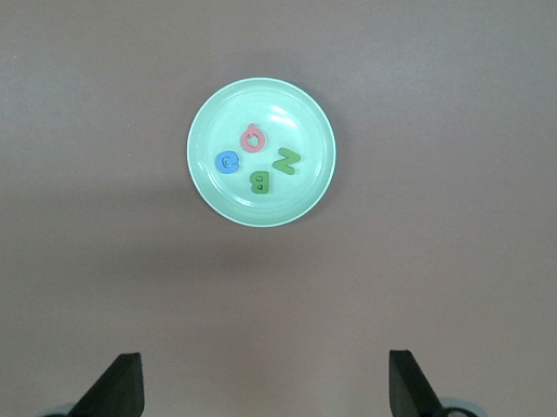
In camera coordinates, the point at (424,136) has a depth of 56.3 centimeters.
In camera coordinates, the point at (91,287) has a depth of 63.8 centimeters.
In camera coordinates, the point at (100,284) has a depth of 63.6 centimeters.
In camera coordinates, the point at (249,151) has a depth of 58.0 centimeters.
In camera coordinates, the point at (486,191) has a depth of 57.2 centimeters.
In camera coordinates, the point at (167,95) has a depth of 57.4 centimeters.
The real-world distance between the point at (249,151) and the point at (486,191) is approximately 33.5 centimeters.
